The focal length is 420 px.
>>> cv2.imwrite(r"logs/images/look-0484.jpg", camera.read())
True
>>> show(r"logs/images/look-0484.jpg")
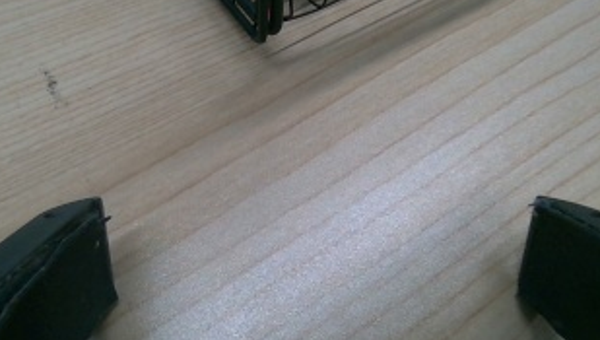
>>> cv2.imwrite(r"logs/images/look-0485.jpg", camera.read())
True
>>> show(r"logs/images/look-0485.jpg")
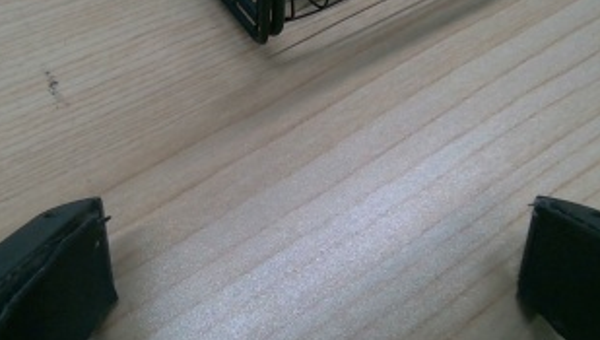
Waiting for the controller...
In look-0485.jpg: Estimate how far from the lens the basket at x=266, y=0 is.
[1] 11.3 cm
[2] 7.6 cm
1

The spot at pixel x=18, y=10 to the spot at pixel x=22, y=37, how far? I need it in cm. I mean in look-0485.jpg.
1.4 cm

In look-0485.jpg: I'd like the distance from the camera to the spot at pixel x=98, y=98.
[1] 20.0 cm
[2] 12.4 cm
2

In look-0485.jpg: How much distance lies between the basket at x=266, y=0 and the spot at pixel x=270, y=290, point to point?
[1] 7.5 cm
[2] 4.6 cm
1

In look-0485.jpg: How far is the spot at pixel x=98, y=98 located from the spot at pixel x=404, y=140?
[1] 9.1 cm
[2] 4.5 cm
1

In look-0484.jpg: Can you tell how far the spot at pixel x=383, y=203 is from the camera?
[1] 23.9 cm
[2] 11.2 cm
2

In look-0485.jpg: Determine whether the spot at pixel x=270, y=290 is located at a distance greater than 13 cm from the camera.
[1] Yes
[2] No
2

